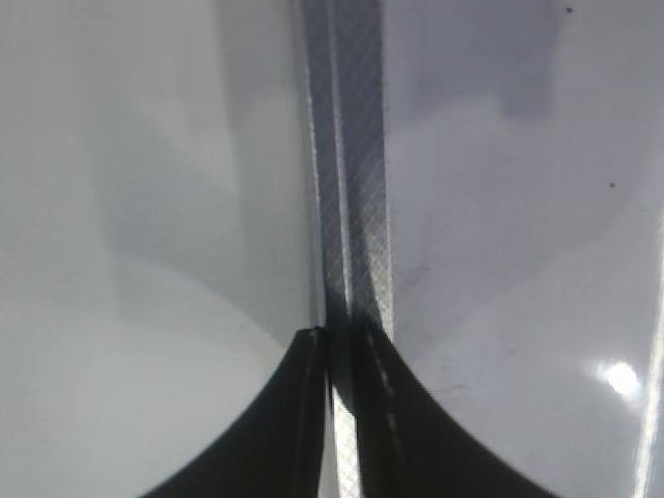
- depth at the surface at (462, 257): 12 cm.
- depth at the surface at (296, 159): 11 cm.
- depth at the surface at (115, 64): 10 cm.
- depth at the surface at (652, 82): 12 cm.
